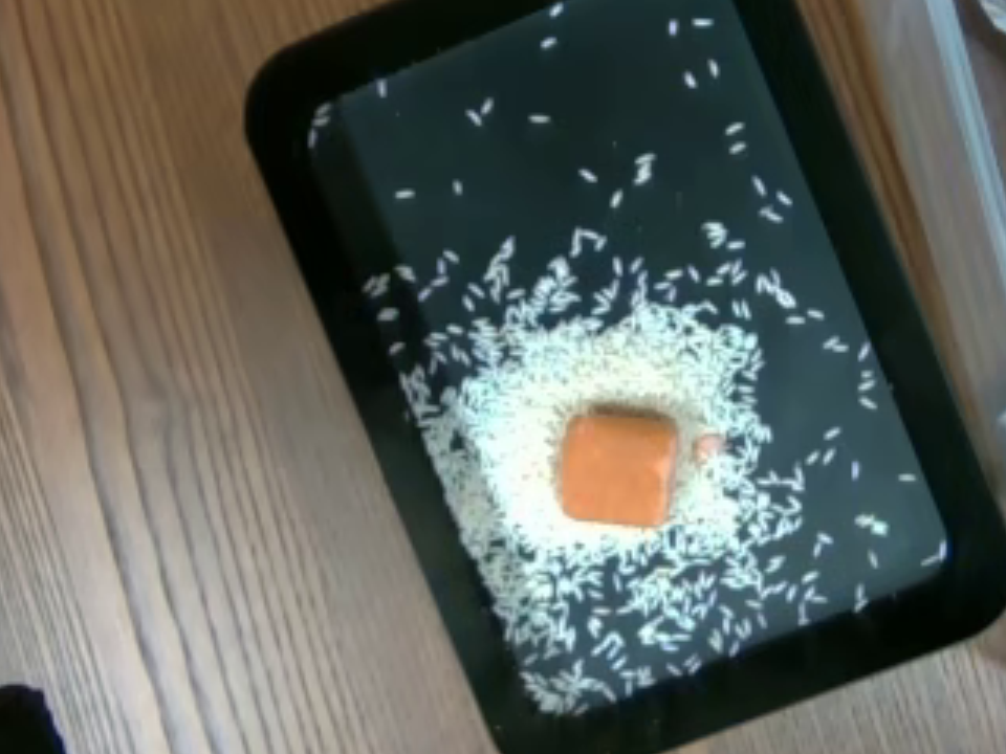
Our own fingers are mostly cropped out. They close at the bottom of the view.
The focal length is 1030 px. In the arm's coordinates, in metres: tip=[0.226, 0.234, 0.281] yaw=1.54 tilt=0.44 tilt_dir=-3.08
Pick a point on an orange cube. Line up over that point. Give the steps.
Orange cube: pixel (617, 457)
Spot straight below the gripper: (574, 463)
Gap right in the picture ~ 0.015 m
Gap up in the picture ~ 0.002 m
Picture right, in the arm's axes = (cos(yaw), sin(yaw)) = (cos(1.54), sin(1.54)) = (0.031, 1.000)
Picture up, in the arm's axes = (-sin(yaw), cos(yaw)) = (-1.000, 0.031)
Move = gap right * picture right + gap up * picture up = 0.015 * (0.031, 1.000) + 0.002 * (-1.000, 0.031) = (-0.002, 0.015) m
New position = tip + move = (0.226, 0.234) + (-0.002, 0.015) = (0.224, 0.249) m
Distance to move = sqrt((-0.002)**2 + 0.015**2) = 0.015 m
Lined up already (within 0.02 m)? 0.015 < 0.02, so yes
